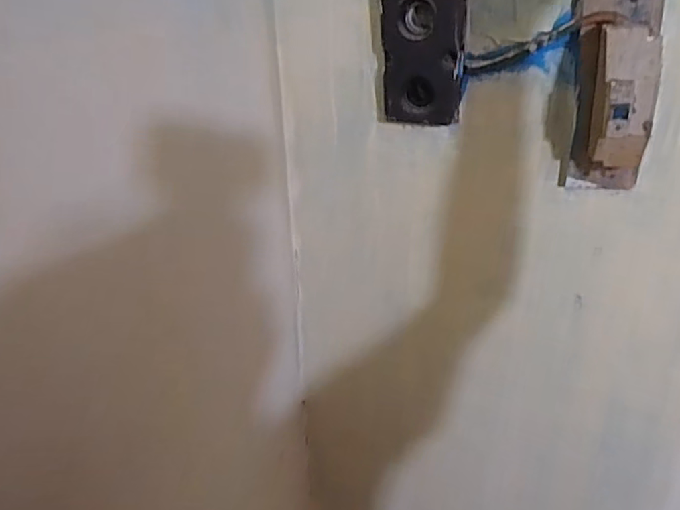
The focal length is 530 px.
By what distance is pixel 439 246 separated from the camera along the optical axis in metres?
0.638

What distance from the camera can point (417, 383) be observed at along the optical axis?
75.0cm

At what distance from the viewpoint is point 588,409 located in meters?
0.652

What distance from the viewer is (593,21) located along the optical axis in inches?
17.67

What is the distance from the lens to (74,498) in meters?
0.481

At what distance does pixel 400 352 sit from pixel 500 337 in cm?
14.2

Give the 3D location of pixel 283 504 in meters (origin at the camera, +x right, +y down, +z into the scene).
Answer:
(-0.084, 0.369, 0.797)

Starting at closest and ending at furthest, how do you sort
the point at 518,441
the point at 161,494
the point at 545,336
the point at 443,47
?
1. the point at 443,47
2. the point at 161,494
3. the point at 545,336
4. the point at 518,441

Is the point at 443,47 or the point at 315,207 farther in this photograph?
the point at 315,207

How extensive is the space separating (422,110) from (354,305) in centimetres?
29.4

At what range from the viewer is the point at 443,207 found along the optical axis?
2.000ft

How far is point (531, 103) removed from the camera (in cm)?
52.0

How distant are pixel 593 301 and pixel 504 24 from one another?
1.046ft

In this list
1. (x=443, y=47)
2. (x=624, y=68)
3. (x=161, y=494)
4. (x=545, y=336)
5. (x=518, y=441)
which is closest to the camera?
(x=624, y=68)

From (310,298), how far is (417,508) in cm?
41.5

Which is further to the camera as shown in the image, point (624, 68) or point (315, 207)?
point (315, 207)

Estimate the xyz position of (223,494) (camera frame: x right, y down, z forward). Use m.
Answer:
(-0.142, 0.291, 0.656)

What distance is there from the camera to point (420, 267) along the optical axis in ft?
2.179

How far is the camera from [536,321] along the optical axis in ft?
2.073

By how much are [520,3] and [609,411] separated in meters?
0.480

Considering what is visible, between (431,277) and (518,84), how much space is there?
0.837ft

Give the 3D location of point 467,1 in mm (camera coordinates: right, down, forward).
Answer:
(121, -240, 491)

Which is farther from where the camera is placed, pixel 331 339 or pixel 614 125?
pixel 331 339
